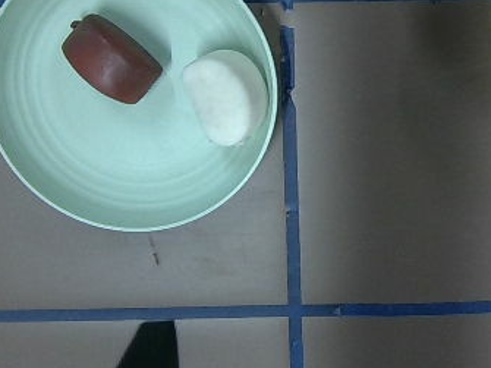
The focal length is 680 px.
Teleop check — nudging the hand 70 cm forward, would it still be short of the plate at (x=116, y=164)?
No.

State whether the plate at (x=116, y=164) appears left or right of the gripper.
left

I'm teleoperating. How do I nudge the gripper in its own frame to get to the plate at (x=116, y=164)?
16.7 cm left / 3.1 cm down / 32.6 cm forward.

